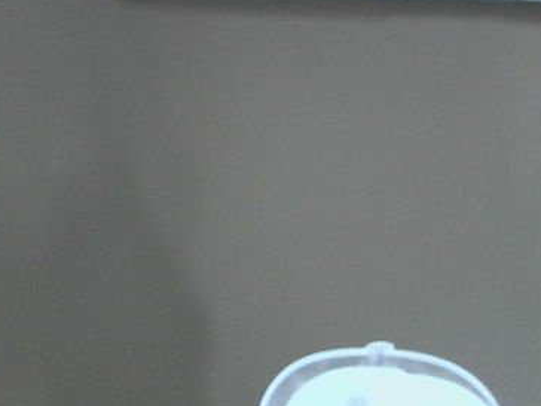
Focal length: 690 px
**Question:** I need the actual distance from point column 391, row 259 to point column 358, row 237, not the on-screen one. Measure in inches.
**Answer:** roughly 0.7 inches

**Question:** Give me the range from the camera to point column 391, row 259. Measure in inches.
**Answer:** roughly 11.2 inches

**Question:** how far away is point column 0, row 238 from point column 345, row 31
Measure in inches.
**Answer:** roughly 6.3 inches

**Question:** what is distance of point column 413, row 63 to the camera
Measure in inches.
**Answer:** roughly 11.4 inches

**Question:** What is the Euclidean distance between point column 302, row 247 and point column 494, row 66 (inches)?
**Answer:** roughly 4.5 inches

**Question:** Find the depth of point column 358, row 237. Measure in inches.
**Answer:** roughly 11.2 inches

